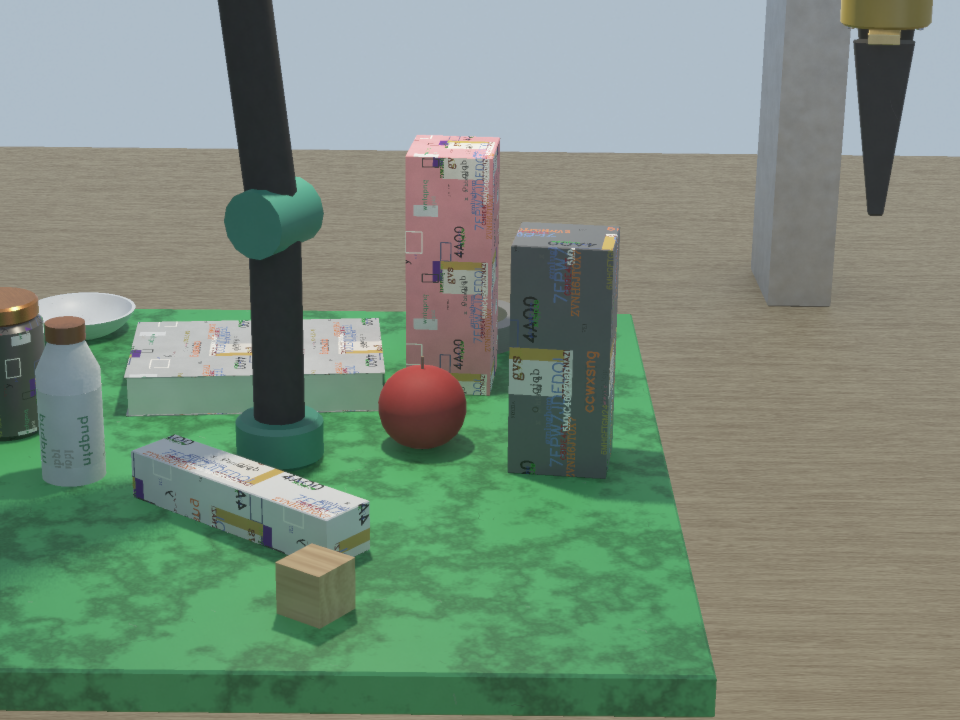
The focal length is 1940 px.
<question>Could you work out the distance between the bowl at (92, 309) and the bottle at (69, 406)?</question>
<answer>Approximately 0.41 metres</answer>
<question>What is the direct line distance between the book at (222, 367) and the box at (562, 349)?</question>
<answer>Approximately 0.32 metres</answer>
<question>Checking: how far is the bottle at (69, 406) from my camera right now?</question>
<answer>Approximately 1.45 metres</answer>
<question>I'm trying to figure out if the box at (562, 349) or the bowl at (92, 309) is closer to the camera. Which?</question>
<answer>The box</answer>
<question>How far from the camera would you say the book at (222, 367) is?</question>
<answer>Approximately 1.63 metres</answer>
